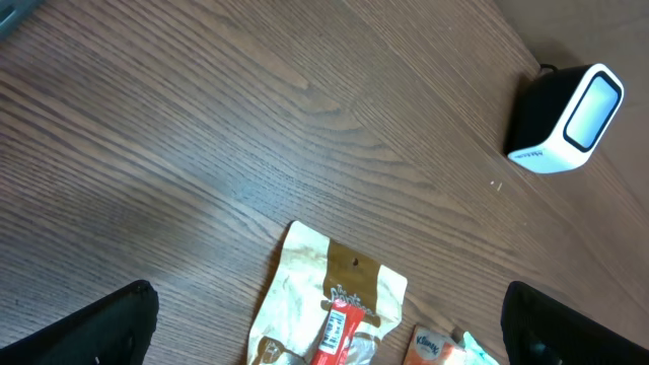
<question>Does the surface at (x=455, y=48) lie farther from the camera than the surface at (x=268, y=63)? Yes or no?</question>
<answer>Yes.</answer>
<question>Does the surface at (x=376, y=252) lie farther from the camera than the surface at (x=264, y=32)? Yes or no?</question>
<answer>Yes.</answer>
<question>Does the surface at (x=628, y=306) lie farther from the camera than the surface at (x=530, y=216)? Yes or no?</question>
<answer>Yes.</answer>
<question>Where along the depth axis is the surface at (x=207, y=187), counting from the camera?</question>
<answer>25.5 centimeters or so.</answer>
<question>How far would I have to move to get from the surface at (x=530, y=216) to the surface at (x=455, y=48) in a straight line?</question>
<answer>Looks like 26.1 centimeters.</answer>
<question>How far are the surface at (x=264, y=32) and the surface at (x=268, y=63) from each other?</question>
<answer>It comes to 2.5 centimeters.</answer>
